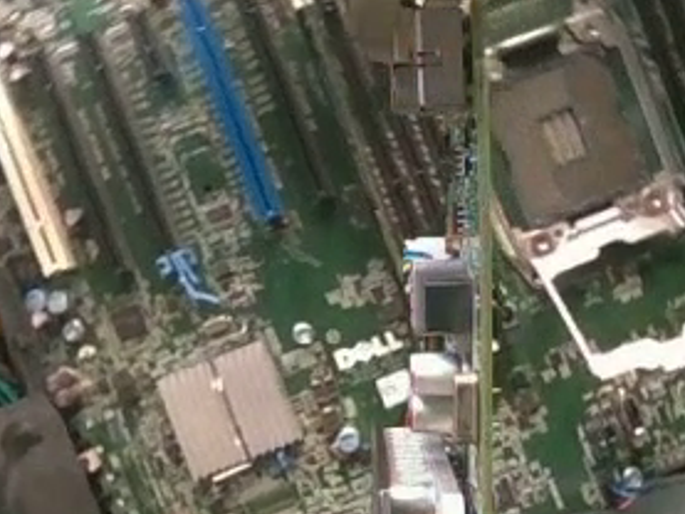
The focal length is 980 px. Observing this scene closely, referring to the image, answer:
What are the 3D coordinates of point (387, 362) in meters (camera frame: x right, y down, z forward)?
(0.017, 0.041, 0.378)

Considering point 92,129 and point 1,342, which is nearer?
point 1,342

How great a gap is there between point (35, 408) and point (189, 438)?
58 mm

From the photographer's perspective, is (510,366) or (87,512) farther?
(510,366)

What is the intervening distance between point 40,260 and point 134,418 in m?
0.07

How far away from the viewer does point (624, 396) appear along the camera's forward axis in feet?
1.23

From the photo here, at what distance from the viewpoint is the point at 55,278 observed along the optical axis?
0.38 meters

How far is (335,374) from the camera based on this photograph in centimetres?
37.8

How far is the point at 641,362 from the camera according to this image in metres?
0.32

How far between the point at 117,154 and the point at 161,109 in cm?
2.4

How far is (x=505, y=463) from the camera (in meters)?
0.38

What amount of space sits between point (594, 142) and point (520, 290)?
2.53 inches

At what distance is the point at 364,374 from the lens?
1.240 feet

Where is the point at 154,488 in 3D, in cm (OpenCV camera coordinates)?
(-7.3, 9.0, 37.9)

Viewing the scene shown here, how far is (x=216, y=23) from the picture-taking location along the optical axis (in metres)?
0.38

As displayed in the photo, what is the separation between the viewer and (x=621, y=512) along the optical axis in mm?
372

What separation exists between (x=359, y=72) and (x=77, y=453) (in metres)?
0.18

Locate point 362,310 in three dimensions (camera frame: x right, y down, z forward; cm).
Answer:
(0.8, 2.1, 37.8)

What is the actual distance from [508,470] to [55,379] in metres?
0.18

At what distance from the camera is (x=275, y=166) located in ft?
1.24

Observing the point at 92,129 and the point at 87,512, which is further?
the point at 92,129
